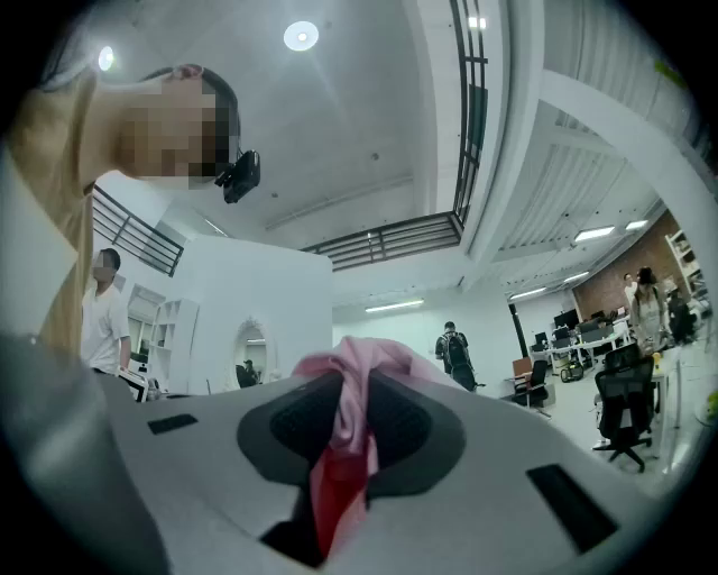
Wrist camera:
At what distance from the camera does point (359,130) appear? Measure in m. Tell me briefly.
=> 3.38m, roughly.
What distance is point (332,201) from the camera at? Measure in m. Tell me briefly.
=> Around 5.43m.
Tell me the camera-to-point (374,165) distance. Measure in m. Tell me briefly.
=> Point (374,165) sits about 4.36m away.
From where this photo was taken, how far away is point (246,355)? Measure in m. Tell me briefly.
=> I'd say 1.41m.
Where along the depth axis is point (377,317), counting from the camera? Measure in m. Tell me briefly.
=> Roughly 4.00m from the viewpoint.
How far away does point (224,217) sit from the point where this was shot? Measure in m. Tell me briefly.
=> The depth is 4.79m.
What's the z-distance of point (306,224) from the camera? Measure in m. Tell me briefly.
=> 6.00m.
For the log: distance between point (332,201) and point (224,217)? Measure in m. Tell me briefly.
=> Looks like 3.85m.
